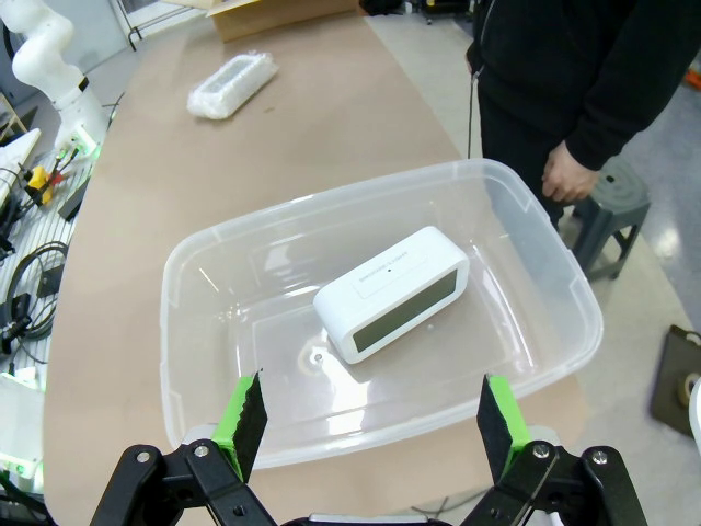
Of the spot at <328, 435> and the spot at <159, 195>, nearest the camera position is the spot at <328, 435>.
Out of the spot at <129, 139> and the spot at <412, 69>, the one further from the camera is the spot at <412, 69>.
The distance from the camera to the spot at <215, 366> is 36.6 cm.
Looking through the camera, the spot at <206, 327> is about 37.0 cm away.
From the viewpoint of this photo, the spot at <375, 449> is 31.9 cm away.
